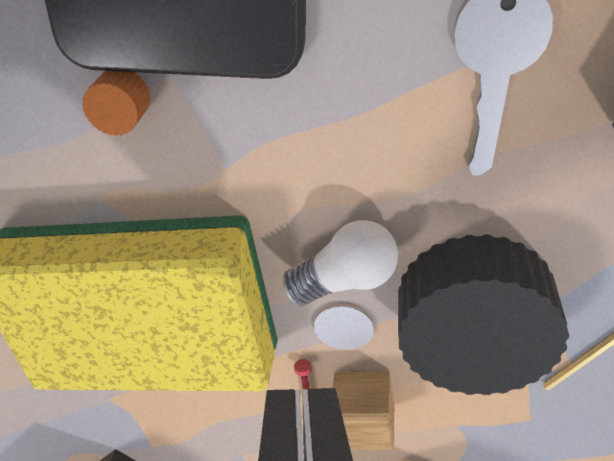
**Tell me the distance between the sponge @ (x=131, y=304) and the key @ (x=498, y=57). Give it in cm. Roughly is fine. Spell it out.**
Fourteen centimetres

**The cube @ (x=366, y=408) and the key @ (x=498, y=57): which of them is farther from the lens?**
The cube

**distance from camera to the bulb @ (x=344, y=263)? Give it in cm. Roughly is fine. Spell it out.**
Twenty centimetres

